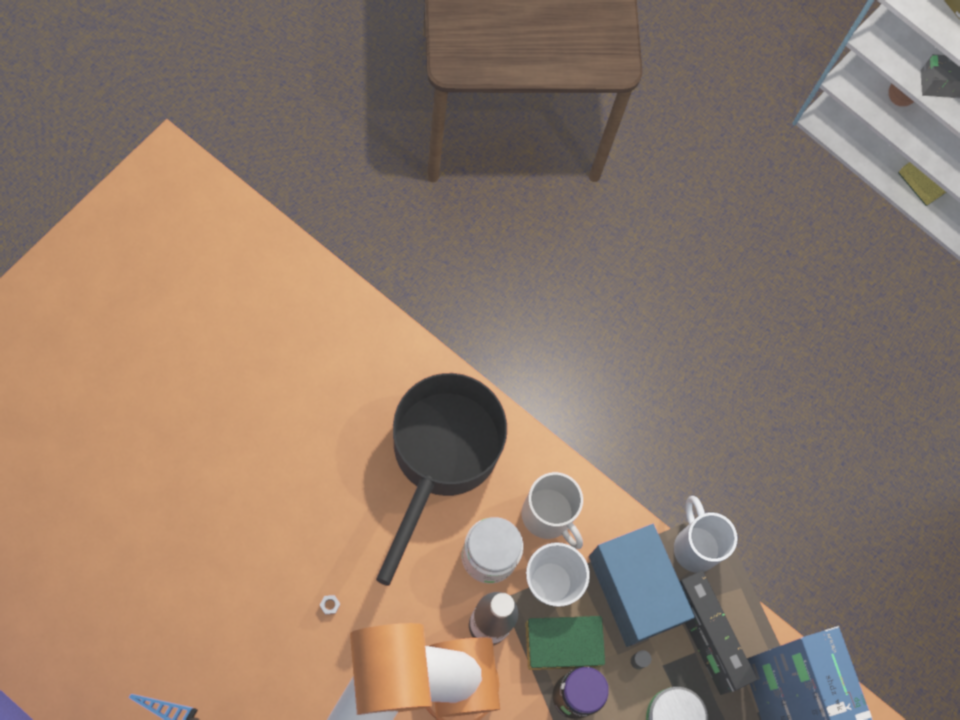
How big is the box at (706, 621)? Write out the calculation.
Actual size ≈ 16.9 cm
Edge pixels: (685, 579), (739, 688)
Size in the image = √((739 - 685)² + (688 - 579)²) = 122 px
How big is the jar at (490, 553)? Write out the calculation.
Actual size ≈ 10.0 cm
Edge pixels: (477, 580), (506, 521)
Size in the image = √((506 - 477)² + (580 - 521)²) = 66 px
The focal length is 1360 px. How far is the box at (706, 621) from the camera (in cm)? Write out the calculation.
Depth = focal length · actual size / size in the image = 1360 · 16.9 / 122 = 188.4 cm
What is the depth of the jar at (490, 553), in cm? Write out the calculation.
Depth = focal length · actual size / size in the image = 1360 · 10.0 / 66 = 206.1 cm
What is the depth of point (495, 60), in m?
2.757
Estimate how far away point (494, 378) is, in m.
3.033
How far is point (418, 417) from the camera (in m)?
2.104
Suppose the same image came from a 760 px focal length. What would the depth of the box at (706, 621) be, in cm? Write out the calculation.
Depth = focal length · actual size / size in the image = 760 · 16.9 / 122 = 105.3 cm
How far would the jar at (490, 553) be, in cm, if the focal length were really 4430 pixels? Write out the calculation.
Depth = focal length · actual size / size in the image = 4430 · 10.0 / 66 = 671.2 cm
